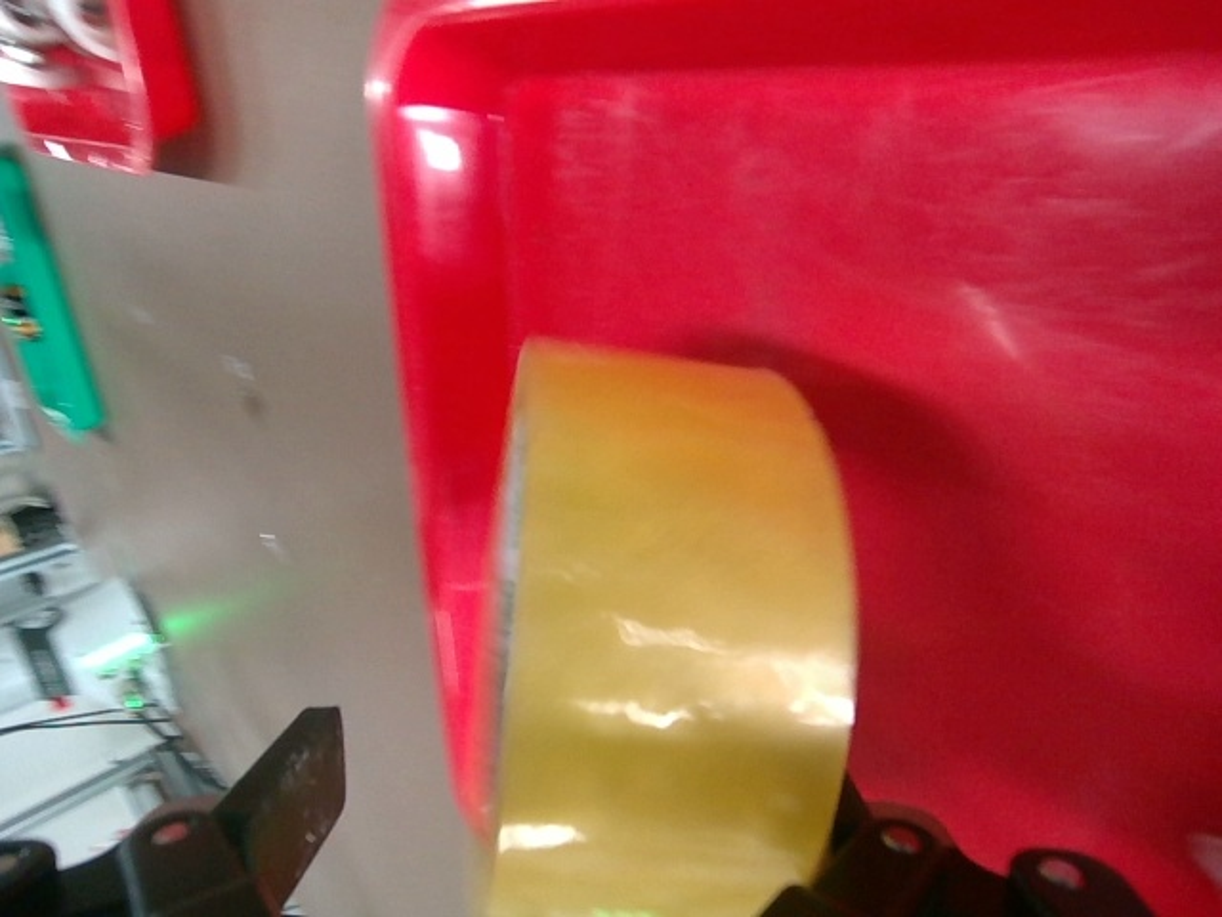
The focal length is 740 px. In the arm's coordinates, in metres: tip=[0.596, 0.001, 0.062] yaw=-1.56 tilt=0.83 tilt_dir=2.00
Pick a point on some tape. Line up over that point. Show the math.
Tape: pixel (676, 619)
Spot straight below the gripper: (734, 610)
Gap right in the image ≈ 0.042 m (measured parallel to the ground, though from here the point appears left of the landing spot)
Gap up in the image ≈ 0.059 m
Image right, in the arm's axes = (cos(yaw), sin(yaw)) = (cos(-1.56), sin(-1.56)) = (0.011, -1.000)
Image up, in the arm's axes = (-sin(yaw), cos(yaw)) = (1.000, 0.011)
Move = gap right · image right + gap up · image up = 0.042 · (0.011, -1.000) + 0.059 · (1.000, 0.011) = (0.059, -0.041) m
New position = tip + move = (0.596, 0.001) + (0.059, -0.041) = (0.655, -0.040) m
Distance to move = √(0.059² + (-0.041)²) = 0.072 m
Lined up before the move (within 0.02 m)? 0.072 ≥ 0.02, so no
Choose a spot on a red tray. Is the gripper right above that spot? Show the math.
Red tray: pixel (940, 211)
Spot straight below the gripper: (734, 610)
Gap right in the image ≈ 0.040 m
Gap up in the image ≈ 0.109 m
Image right, in the arm's axes = (cos(yaw), sin(yaw)) = (cos(-1.56), sin(-1.56)) = (0.011, -1.000)
Image up, in the arm's axes = (-sin(yaw), cos(yaw)) = (1.000, 0.011)
Move = gap right · image right + gap up · image up = 0.040 · (0.011, -1.000) + 0.109 · (1.000, 0.011) = (0.109, -0.039) m
New position = tip + move = (0.596, 0.001) + (0.109, -0.039) = (0.705, -0.038) m
Distance to move = √(0.109² + (-0.039)²) = 0.116 m
Lined up (within 0.02 m)? 0.116 ≥ 0.02, so no
